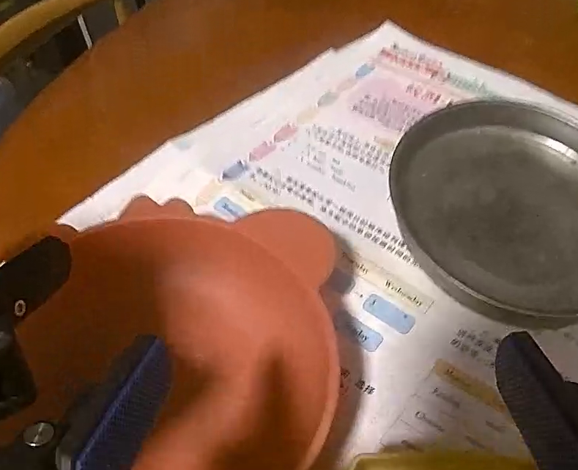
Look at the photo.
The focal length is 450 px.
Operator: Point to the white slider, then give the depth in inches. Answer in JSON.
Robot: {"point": null, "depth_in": null}
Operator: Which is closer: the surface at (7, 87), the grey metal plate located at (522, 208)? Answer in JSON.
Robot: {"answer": "grey metal plate located at (522, 208)"}
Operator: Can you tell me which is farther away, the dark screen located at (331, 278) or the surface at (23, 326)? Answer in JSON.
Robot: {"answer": null}
